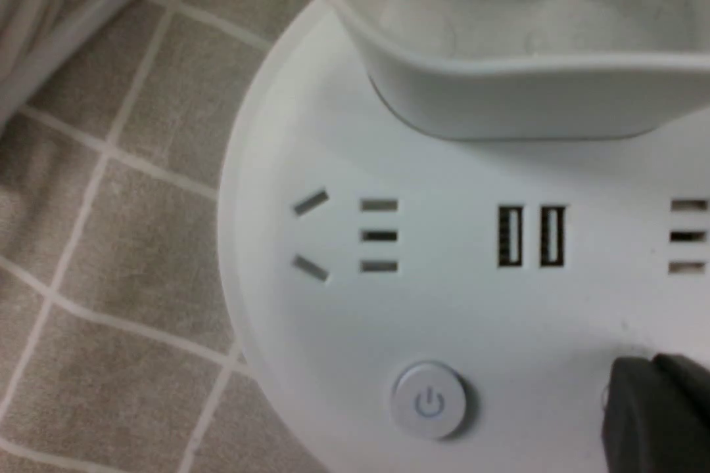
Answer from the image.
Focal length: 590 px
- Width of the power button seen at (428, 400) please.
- That'd be about 1.5 centimeters.
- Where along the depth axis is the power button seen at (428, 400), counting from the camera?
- The power button seen at (428, 400) sits about 12.2 centimeters away.
